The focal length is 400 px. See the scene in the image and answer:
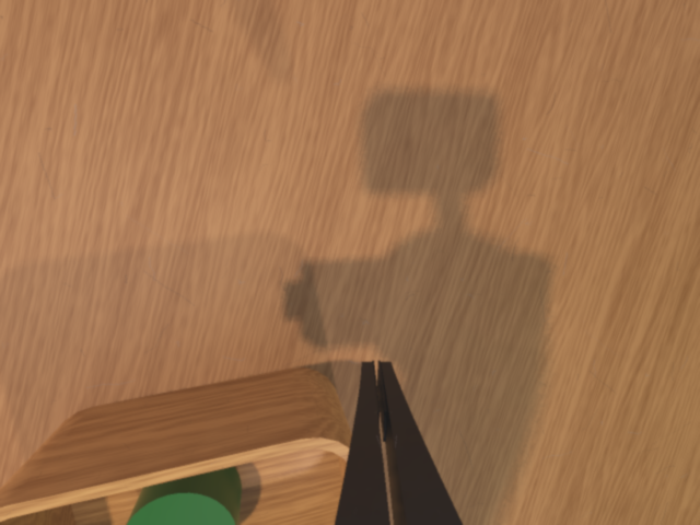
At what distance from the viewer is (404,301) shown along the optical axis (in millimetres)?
228

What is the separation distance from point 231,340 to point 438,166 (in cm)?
14.7

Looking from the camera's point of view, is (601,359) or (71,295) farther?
(601,359)

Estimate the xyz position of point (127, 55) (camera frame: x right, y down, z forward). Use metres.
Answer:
(-0.103, -0.096, 0.184)

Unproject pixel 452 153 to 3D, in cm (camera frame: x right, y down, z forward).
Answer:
(5.7, -6.1, 22.2)

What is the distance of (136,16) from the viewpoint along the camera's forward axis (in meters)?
0.182

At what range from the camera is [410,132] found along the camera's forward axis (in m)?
0.215

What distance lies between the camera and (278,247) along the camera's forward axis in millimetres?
210

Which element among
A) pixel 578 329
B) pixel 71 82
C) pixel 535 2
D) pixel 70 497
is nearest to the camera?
pixel 70 497

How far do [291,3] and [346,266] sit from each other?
0.439 ft

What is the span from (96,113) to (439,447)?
260 millimetres

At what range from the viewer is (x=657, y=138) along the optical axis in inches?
9.72

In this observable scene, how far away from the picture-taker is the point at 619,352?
0.264m

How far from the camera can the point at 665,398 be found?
0.910 feet

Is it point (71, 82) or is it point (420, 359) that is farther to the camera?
point (420, 359)

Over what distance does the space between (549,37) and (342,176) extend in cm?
14.2

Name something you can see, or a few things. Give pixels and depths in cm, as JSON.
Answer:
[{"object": "cylinder", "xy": [191, 500], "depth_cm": 18.2}]

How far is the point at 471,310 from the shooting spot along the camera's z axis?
0.779 feet
